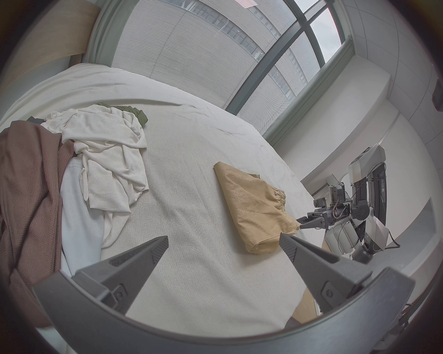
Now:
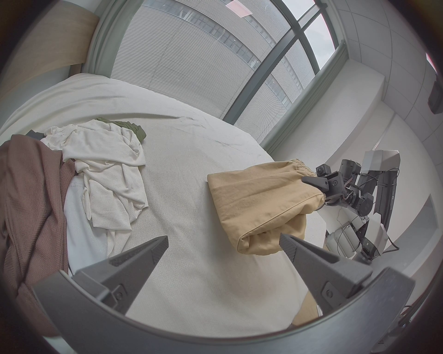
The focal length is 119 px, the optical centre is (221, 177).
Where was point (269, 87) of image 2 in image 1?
[273, 79]
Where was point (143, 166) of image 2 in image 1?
[144, 149]
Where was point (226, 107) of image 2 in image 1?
[229, 98]
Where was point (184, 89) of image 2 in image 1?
[186, 78]
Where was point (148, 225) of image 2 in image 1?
[149, 208]
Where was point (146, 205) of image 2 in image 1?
[146, 187]
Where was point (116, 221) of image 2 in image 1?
[114, 203]
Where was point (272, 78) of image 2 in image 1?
[276, 70]
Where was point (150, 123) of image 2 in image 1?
[151, 109]
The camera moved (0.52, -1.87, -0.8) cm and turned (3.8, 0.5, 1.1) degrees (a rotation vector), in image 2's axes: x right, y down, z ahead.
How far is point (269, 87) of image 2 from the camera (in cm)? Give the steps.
In image 1: (273, 79)
Lens distortion: too large to triangulate
Depth: about 121.0 cm
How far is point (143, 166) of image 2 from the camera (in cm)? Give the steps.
In image 1: (144, 149)
Lens distortion: too large to triangulate
Depth: about 25.4 cm
